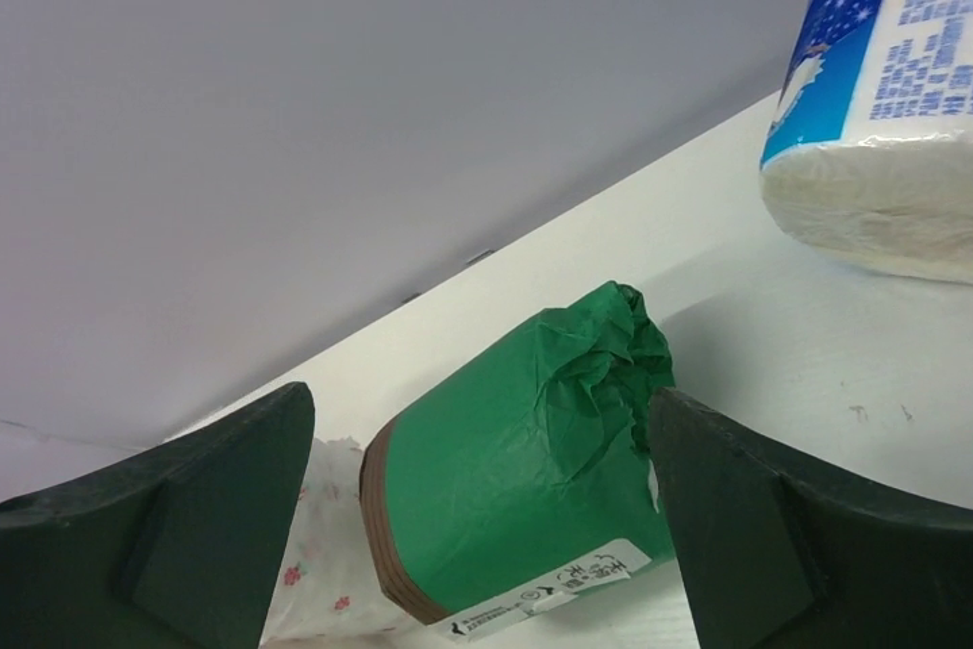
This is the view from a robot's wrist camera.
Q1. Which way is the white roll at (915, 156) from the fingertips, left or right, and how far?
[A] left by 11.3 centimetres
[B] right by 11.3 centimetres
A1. [B]

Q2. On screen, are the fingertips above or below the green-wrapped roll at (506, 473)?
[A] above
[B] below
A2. [A]

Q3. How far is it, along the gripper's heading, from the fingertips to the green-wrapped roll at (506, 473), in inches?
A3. 0.5 inches

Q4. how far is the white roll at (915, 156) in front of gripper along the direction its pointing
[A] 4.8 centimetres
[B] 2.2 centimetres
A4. [A]

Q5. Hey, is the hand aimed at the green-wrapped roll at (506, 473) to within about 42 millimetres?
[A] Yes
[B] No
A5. [B]

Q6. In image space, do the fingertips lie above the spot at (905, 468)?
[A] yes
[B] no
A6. [A]

